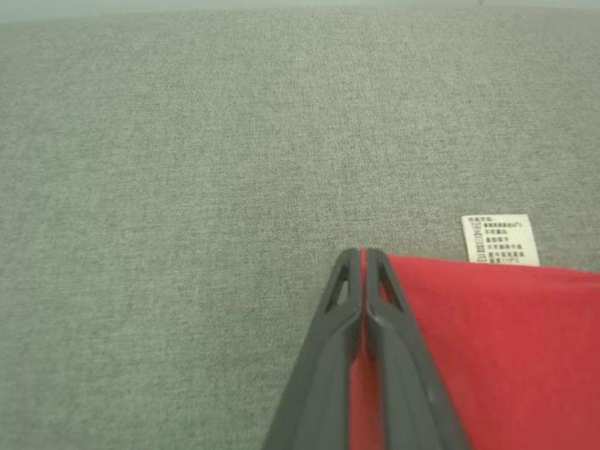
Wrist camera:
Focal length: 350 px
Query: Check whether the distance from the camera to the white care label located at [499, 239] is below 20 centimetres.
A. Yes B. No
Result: A.
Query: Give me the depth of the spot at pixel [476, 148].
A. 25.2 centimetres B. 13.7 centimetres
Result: B.
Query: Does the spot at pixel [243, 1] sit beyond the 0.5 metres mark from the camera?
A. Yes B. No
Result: B.
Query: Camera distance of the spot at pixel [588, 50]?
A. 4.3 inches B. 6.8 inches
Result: B.
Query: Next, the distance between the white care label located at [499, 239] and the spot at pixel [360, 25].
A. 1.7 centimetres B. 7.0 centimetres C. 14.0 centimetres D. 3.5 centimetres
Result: C.
